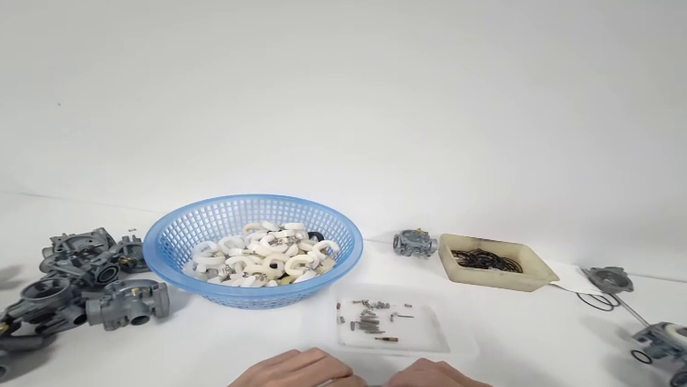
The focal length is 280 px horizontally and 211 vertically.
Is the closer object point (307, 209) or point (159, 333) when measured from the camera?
point (159, 333)

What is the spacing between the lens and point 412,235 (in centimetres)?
51.5

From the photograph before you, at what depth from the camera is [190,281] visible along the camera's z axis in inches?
11.34

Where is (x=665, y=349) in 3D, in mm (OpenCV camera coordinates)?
(442, 283, 365)

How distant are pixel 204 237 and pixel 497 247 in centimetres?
54.9

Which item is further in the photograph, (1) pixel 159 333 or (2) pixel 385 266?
(2) pixel 385 266

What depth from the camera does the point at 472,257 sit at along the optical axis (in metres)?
0.539

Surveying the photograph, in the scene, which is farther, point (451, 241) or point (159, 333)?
point (451, 241)

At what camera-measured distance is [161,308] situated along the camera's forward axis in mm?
310

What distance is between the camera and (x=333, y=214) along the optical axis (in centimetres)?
47.9

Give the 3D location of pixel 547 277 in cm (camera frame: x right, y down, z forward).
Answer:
(34.4, 18.9, 46.6)

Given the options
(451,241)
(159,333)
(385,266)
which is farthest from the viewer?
(451,241)

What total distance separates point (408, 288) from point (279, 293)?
0.775ft

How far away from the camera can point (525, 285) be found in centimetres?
46.7

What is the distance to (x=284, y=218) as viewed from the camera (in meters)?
0.511

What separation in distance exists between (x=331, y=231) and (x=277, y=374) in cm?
29.7

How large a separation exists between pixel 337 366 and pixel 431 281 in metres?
0.300

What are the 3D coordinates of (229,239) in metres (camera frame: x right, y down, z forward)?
(-0.191, 0.103, 0.457)

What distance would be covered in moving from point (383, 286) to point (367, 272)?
4.1cm

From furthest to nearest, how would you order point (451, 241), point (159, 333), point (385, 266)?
point (451, 241) → point (385, 266) → point (159, 333)

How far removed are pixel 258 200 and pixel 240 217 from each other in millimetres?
51

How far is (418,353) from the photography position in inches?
12.57

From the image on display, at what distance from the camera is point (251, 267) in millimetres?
368
